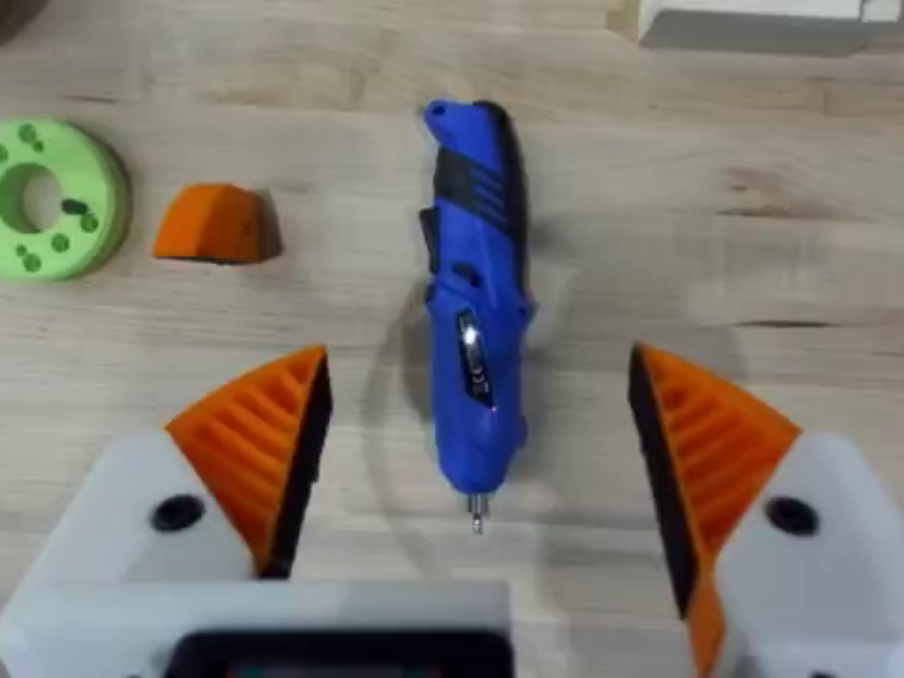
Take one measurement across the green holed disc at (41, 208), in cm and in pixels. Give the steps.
True span ≈ 8.5 cm
Edges: (41, 119), (41, 279)
Span in the image = 279 - 119 = 160 px
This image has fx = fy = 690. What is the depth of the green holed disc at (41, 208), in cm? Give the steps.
Depth = focal length · true span / span in the image = 690 · 8.5 / 160 = 36.7 cm
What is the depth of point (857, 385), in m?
0.38
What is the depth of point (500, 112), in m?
0.35
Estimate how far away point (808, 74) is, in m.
0.38
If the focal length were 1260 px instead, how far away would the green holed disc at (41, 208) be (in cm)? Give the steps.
Depth = focal length · true span / span in the image = 1260 · 8.5 / 160 = 66.9 cm
